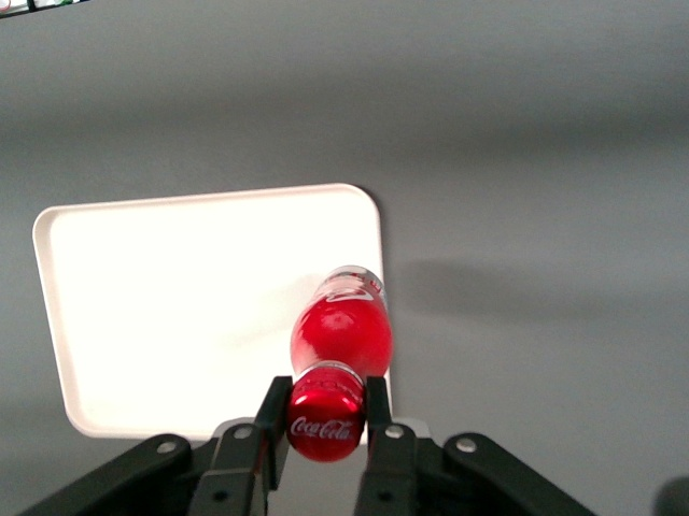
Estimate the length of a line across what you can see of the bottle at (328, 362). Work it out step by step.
Physical size ≈ 4.3 cm
Edges: (292, 361), (387, 366)
Apparent size = √((387 − 292)² + (366 − 361)²) = 95 px
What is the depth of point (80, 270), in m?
0.444
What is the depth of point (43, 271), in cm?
44.5
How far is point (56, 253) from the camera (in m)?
0.445
